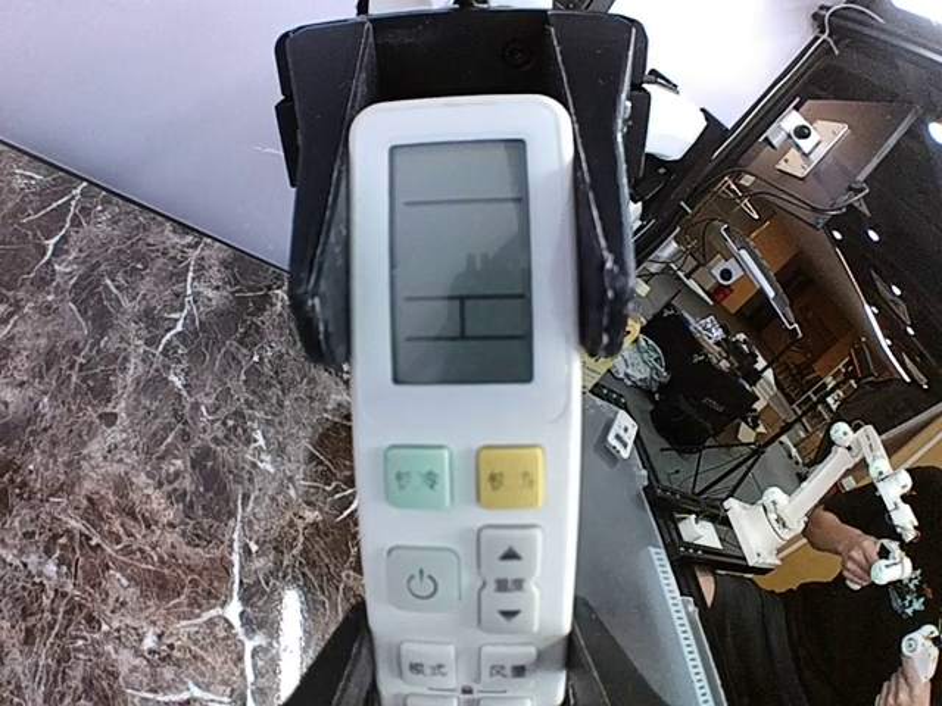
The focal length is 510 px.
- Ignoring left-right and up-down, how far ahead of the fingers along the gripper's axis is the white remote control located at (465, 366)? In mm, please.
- 5 millimeters
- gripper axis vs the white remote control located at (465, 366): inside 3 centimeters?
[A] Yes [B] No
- [B]
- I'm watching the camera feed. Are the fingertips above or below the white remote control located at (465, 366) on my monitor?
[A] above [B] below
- [B]
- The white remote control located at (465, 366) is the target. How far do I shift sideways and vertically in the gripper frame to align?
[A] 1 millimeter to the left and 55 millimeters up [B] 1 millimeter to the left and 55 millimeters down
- [A]
